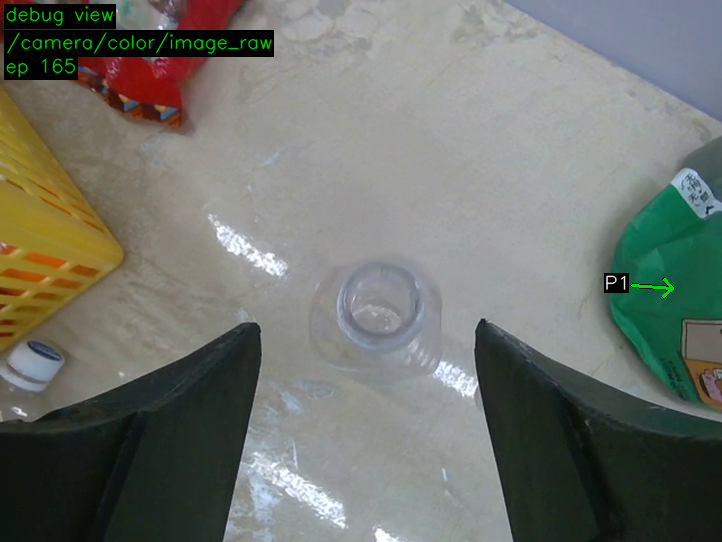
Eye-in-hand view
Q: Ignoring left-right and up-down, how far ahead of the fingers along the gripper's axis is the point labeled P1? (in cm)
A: 10.1
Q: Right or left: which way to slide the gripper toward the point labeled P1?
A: right
